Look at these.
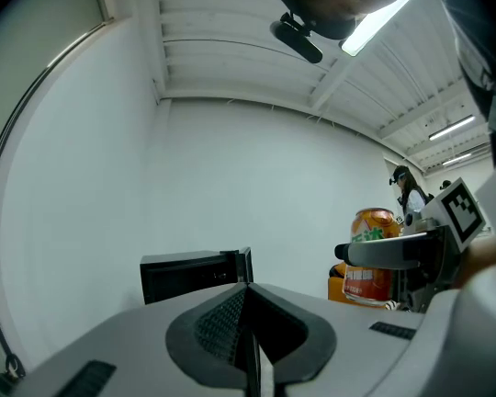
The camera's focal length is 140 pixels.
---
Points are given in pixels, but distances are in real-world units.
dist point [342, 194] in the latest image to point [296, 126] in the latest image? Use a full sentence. The distance of point [342, 194] in the latest image from point [296, 126] in the latest image is about 109 cm.
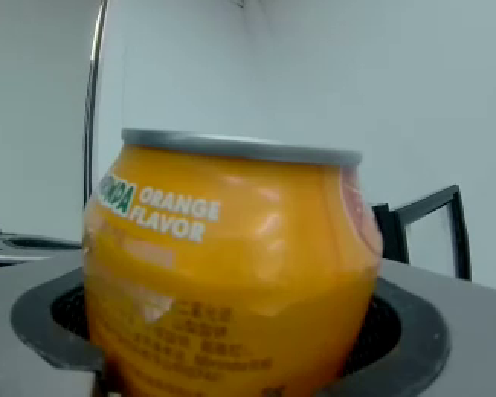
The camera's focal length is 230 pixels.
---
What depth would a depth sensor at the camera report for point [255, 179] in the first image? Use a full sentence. Relative to the camera, point [255, 179] in the first image sits at a depth of 140 cm.
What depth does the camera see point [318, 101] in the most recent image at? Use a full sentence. Relative to the camera, point [318, 101] in the most recent image sits at a depth of 123 cm.
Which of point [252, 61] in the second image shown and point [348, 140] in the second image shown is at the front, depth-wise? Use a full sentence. Depth-wise, of point [252, 61] in the second image shown and point [348, 140] in the second image shown, the nearer is point [348, 140] in the second image shown.
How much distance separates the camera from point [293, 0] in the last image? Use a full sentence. The range from the camera to point [293, 0] in the last image is 116 cm.
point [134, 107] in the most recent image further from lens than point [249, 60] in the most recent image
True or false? False
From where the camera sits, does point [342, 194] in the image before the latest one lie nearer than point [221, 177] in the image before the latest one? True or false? False
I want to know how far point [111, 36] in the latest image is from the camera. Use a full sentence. As far as I can tell, point [111, 36] in the latest image is 79 cm from the camera.
